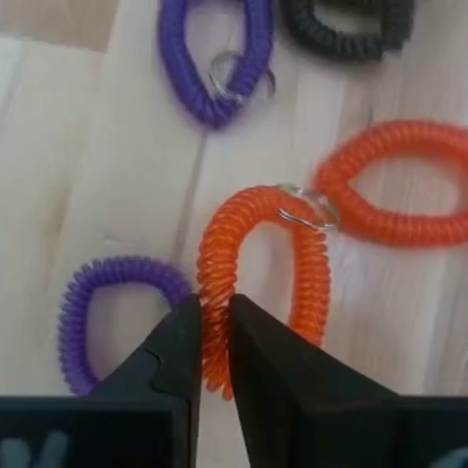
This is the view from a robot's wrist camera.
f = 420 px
Is the strip of image to the left of the orange-red spring keychain at pixel 308,212 wider than the strip to its right?
Answer:
yes
Relative to the orange-red spring keychain at pixel 308,212, is the camera's pointing error a leftward one?
Answer:
yes
